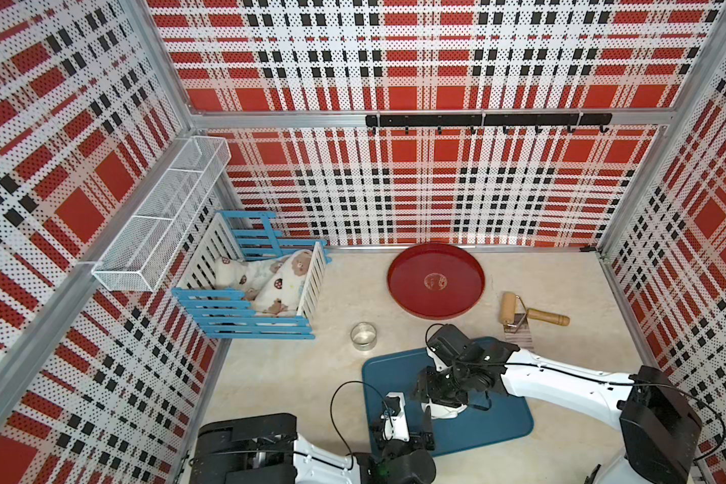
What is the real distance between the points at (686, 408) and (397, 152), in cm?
84.9
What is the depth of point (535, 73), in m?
0.854
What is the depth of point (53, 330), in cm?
55.1
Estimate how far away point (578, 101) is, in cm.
90.6
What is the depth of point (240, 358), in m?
0.987
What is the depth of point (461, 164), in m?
1.055
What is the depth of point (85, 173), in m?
0.642
